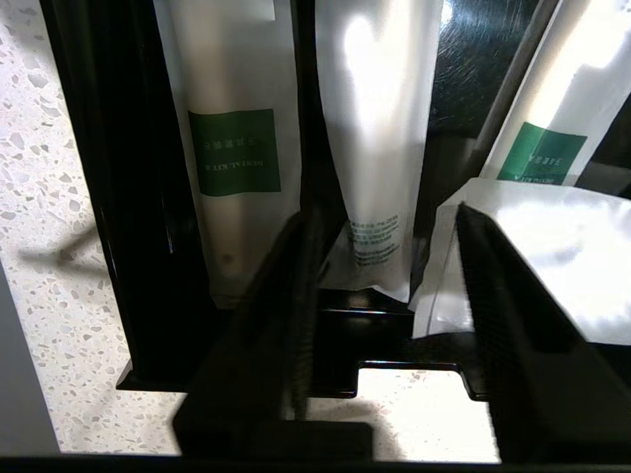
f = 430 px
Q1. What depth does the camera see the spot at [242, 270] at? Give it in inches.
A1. Approx. 6.5 inches.

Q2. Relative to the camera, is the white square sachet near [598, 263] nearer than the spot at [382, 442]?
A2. Yes.

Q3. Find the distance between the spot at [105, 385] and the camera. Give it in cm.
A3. Approx. 22.3 centimetres.

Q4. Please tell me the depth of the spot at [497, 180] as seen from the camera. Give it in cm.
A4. Approx. 13.6 centimetres.

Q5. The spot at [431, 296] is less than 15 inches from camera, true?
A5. Yes.

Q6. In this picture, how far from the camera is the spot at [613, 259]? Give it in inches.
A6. Approx. 5.6 inches.

